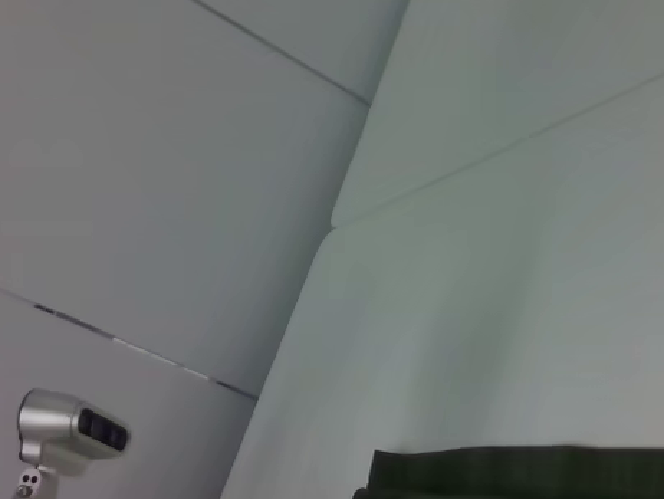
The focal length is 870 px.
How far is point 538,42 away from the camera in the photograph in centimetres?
72.5

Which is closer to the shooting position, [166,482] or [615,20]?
[615,20]

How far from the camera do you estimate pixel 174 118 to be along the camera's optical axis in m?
1.02

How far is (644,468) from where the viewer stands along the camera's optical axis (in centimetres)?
39.6

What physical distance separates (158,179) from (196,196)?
47mm

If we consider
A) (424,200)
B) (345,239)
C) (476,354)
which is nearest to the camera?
(476,354)

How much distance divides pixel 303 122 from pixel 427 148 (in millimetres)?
275

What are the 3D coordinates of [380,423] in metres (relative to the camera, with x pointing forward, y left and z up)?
(0.672, -0.037, -0.134)

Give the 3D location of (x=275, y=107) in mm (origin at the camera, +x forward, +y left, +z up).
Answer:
(1072, 70, 175)

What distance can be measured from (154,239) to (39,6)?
282mm

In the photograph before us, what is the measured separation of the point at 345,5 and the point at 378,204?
13.70 inches

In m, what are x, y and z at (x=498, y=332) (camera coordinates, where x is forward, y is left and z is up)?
(0.574, -0.110, -0.055)

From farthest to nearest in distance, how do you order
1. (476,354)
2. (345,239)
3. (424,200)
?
(345,239) → (424,200) → (476,354)

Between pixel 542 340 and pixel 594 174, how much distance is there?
11.5 centimetres

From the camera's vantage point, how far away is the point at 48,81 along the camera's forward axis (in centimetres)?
97.2

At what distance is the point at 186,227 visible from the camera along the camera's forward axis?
40.14 inches

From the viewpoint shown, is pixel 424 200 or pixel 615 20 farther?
pixel 424 200

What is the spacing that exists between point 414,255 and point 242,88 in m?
0.40

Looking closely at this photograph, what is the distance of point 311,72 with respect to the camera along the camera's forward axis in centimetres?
109.4

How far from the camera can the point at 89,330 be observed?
972 millimetres

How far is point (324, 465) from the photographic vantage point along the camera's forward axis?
0.73 metres

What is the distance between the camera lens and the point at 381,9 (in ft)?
3.75

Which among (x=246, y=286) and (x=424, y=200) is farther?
(x=246, y=286)
